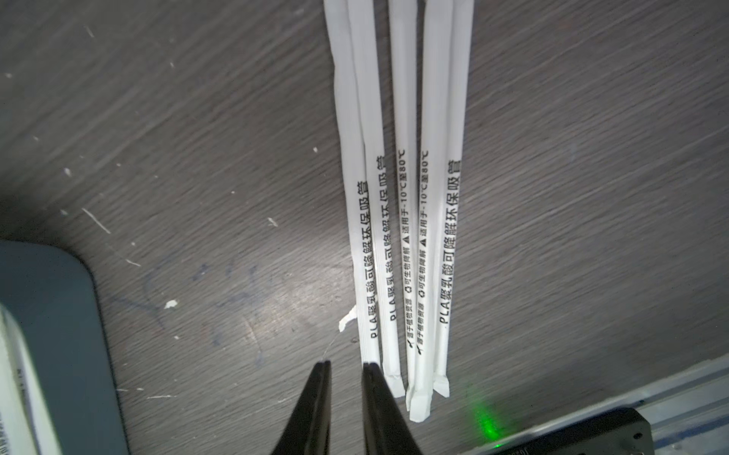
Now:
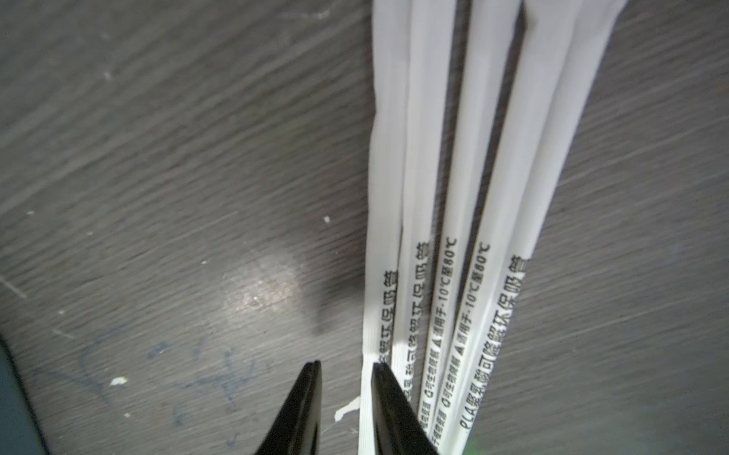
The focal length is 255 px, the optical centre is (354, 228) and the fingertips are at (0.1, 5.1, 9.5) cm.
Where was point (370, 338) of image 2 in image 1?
[355, 242]
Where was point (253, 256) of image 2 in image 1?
[266, 184]
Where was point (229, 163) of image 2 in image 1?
[248, 114]
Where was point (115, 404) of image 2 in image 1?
[168, 326]
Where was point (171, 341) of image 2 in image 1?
[210, 262]
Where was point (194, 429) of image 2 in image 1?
[228, 349]
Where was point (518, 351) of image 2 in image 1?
[475, 250]
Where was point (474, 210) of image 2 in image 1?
[415, 131]
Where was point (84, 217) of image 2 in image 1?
[153, 164]
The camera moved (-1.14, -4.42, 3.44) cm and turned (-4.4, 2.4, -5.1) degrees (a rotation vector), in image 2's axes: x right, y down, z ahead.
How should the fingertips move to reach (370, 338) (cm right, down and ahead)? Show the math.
Match in image 1: (355, 242)
Lens distortion: small
With the camera's turn undone = (355, 242) rotated by (4.4, -2.4, 5.1) degrees = (344, 222)
Parallax in y = 222 - 338 = -116 px
Pixels from centre = 222 - 228 = -6 px
Depth = (focal length * move down - pixels from centre * move ahead) / parallax = (255 * (-4.42) - (-6) * 3.44) / (-116) = (-1127.1 - (-20.64)) / (-116) = -1106.46 / (-116) = 9.5 cm
Right of the camera ≈ 0.6 cm
Down from the camera ≈ 3.8 cm
Offset = (right, down, depth) - fingertips = (0.6, 3.8, 9.5) - (0.1, 5.1, 9.5) = (0.5, -1.3, 0.0) cm
Would closing now pinch that exact spot? maybe
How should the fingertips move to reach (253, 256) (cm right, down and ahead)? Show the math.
Match in image 1: (266, 184)
Lens distortion: small
With the camera's turn undone = (266, 184) rotated by (4.4, -2.4, 5.1) degrees = (258, 154)
Parallax in y = 154 - 256 = -102 px
Pixels from centre = 154 - 228 = -74 px
Depth = (focal length * move down - pixels from centre * move ahead) / parallax = (255 * (-4.42) - (-74) * 3.44) / (-102) = (-1127.1 - (-254.56)) / (-102) = -872.54 / (-102) = 8.6 cm
Right of the camera = (x - centre x) * depth / focal length = (253 - 354) * 8.6 / 255 = -3.4 cm
Down from the camera = (y - centre y) * depth / focal length = (256 - 228) * 8.6 / 255 = 0.9 cm
Offset = (right, down, depth) - fingertips = (-3.4, 0.9, 8.6) - (0.1, 5.1, 9.5) = (-3.5, -4.2, -0.9) cm
Would closing now pinch that exact spot? no
